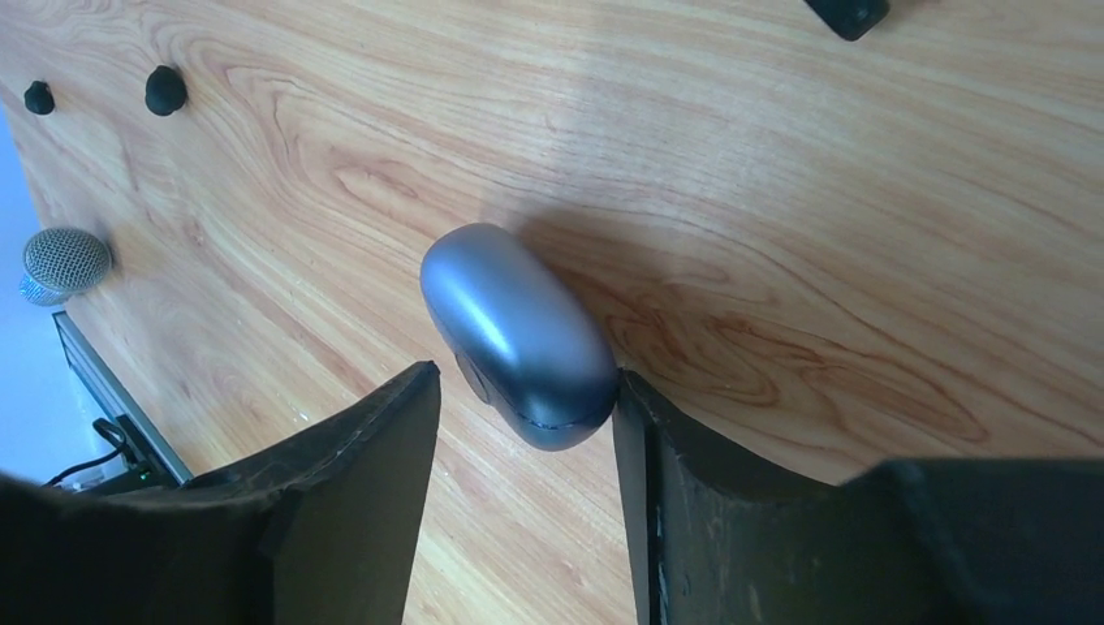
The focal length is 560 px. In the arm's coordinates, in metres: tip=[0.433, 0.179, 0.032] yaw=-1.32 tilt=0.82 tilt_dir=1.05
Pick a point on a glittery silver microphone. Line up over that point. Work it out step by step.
Glittery silver microphone: pixel (67, 257)
Going straight down, the gripper lands at: (524, 376)
Offset right in the image ≈ -0.443 m
Offset up in the image ≈ -0.031 m, ignoring height (the point only appears above the landing spot because of the viewpoint)
Image right, in the arm's axes = (cos(yaw), sin(yaw)) = (cos(-1.32), sin(-1.32)) = (0.248, -0.969)
Image up, in the arm's axes = (-sin(yaw), cos(yaw)) = (0.969, 0.248)
Move = offset right × image right + offset up × image up = -0.443 × (0.248, -0.969) + (-0.031) × (0.969, 0.248) = (-0.140, 0.422) m
Goal = tip + move = (0.433, 0.179) + (-0.140, 0.422) = (0.293, 0.601) m
Length of the move = √((-0.140)² + 0.422²) = 0.445 m
Lined up already (within 0.02 m)? 0.445 ≥ 0.02, so no
